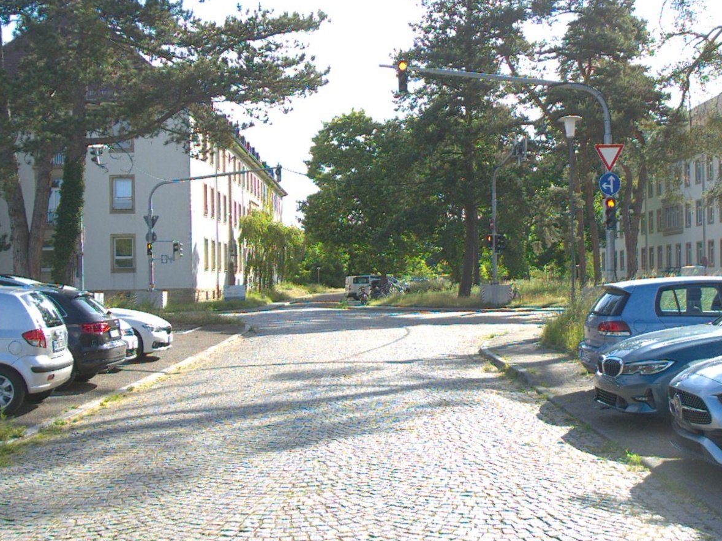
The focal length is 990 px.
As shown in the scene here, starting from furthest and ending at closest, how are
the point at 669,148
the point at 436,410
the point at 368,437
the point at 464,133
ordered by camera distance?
the point at 464,133
the point at 669,148
the point at 436,410
the point at 368,437

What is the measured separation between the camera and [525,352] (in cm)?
1916

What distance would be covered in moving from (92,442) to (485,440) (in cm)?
382

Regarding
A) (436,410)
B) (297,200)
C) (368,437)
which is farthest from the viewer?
(297,200)

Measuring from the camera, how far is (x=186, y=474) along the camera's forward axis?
25.8ft

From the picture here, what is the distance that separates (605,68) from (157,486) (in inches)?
1807

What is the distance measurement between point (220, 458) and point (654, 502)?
367 cm

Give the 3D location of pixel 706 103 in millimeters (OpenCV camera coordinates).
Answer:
(11487, -5292, 32549)

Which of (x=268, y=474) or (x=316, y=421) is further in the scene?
(x=316, y=421)

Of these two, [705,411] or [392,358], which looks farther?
[392,358]

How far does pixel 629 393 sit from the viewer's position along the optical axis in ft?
32.9

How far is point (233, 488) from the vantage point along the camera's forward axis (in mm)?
7346

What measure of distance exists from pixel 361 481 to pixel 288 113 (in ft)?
90.7

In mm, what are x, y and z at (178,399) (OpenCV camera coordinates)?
(-2411, 1637, 13151)

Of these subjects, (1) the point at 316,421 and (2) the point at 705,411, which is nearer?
(2) the point at 705,411

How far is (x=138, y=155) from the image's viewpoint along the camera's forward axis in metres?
60.8

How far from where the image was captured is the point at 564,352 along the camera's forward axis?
1852cm

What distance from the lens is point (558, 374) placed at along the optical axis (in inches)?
587

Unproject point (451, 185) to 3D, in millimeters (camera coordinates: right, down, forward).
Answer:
(4944, -4467, 53986)

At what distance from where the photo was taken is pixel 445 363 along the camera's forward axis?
17739mm

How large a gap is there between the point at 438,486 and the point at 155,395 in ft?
24.6

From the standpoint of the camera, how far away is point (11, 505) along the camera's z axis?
23.2 feet

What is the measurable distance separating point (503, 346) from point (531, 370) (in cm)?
586
